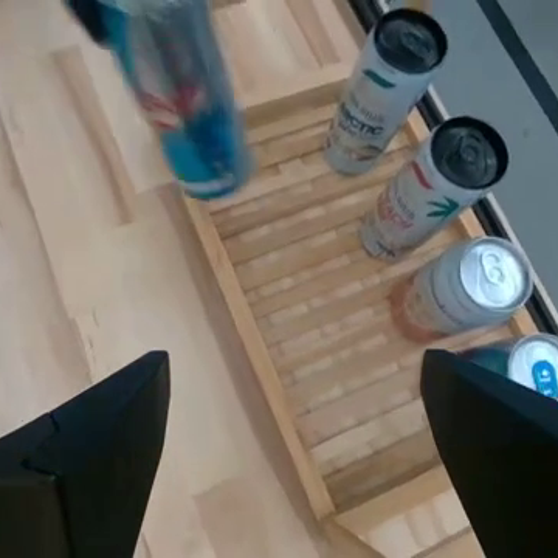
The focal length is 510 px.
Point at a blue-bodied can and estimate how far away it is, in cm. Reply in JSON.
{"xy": [157, 31], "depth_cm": 23.3}
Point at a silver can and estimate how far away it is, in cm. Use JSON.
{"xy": [470, 287], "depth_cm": 34.8}
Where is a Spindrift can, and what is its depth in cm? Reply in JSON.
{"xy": [405, 48], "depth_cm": 35.7}
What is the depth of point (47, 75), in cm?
49.9
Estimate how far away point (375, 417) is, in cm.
43.9
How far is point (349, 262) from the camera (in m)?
0.478
